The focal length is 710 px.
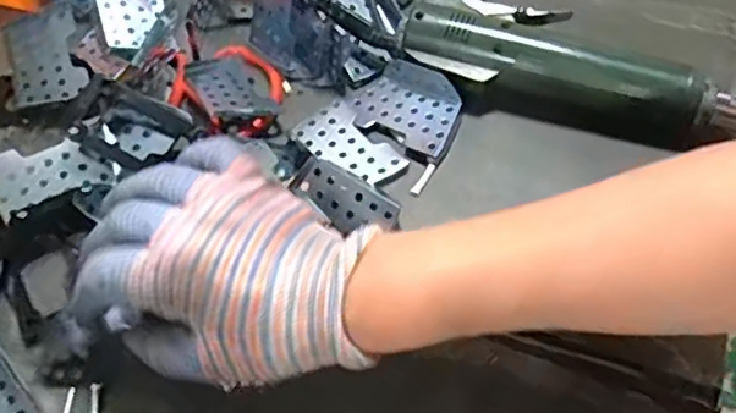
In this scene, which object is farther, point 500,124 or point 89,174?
point 500,124

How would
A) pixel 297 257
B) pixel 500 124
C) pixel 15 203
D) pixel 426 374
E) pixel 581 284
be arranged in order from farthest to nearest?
pixel 500 124 > pixel 15 203 > pixel 426 374 > pixel 297 257 > pixel 581 284

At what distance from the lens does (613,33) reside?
493 millimetres

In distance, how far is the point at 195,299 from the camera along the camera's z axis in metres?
0.295

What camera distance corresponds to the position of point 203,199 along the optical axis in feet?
1.046

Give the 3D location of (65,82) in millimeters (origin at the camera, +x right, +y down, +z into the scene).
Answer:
(-192, -79, 457)

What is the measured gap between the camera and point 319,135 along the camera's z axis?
0.438 m

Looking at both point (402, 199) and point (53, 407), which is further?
point (402, 199)

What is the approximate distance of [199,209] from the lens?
0.314 m

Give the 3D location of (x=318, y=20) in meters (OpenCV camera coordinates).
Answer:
(-0.032, -0.122, 0.461)

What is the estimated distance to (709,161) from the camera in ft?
0.919

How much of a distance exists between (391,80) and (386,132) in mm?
41

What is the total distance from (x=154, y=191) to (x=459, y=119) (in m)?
0.195

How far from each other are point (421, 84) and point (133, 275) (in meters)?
0.226

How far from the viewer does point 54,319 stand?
37.4 centimetres

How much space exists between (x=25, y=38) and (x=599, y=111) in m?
0.367

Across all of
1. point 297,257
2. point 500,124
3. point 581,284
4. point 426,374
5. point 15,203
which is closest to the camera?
point 581,284

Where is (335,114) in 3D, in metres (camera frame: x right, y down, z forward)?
(-0.020, -0.058, 0.446)

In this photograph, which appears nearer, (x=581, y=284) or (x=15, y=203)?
(x=581, y=284)

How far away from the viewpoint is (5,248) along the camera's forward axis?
39.7 centimetres

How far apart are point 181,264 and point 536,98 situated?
24.6cm

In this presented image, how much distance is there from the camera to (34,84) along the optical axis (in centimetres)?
45.7

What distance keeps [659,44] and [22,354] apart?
17.14 inches
